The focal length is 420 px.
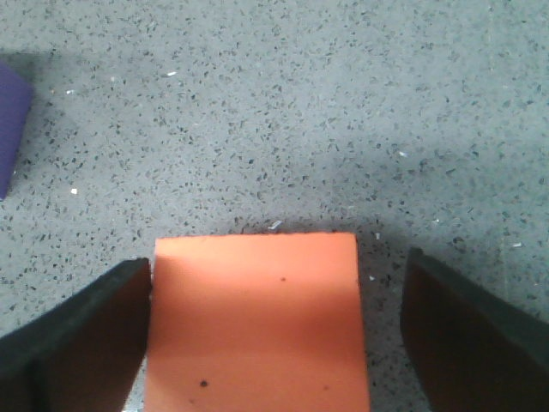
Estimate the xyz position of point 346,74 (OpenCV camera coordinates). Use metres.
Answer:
(0.035, -0.055, 0.205)

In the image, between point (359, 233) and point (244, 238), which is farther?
point (359, 233)

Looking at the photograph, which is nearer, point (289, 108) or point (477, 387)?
point (477, 387)

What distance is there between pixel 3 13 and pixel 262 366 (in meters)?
0.242

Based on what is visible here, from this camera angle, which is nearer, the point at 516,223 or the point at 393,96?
the point at 516,223

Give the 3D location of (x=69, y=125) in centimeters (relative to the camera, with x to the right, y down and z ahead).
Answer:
(-10.2, -3.0, 21.0)

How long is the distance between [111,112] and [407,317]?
169 millimetres

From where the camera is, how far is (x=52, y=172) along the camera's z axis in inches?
8.01

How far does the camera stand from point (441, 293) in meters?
0.093

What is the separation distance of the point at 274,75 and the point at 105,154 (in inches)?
3.58

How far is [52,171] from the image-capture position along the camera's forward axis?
0.668ft

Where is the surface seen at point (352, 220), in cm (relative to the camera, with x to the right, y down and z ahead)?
(3.4, 1.4, 18.3)

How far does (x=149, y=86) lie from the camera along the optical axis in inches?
8.40

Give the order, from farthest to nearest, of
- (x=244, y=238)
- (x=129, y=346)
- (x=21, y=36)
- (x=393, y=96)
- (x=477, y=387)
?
(x=21, y=36), (x=393, y=96), (x=244, y=238), (x=129, y=346), (x=477, y=387)

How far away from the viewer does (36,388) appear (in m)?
0.064

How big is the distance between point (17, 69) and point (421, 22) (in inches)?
8.25

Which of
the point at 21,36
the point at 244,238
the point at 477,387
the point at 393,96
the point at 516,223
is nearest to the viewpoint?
the point at 477,387

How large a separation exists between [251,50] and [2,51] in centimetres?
13.6

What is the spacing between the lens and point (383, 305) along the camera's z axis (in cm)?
17.1

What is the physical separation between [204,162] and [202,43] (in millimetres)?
66

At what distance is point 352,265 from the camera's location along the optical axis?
0.119 m

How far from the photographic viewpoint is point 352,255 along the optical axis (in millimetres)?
120

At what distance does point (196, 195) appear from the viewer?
0.635 ft
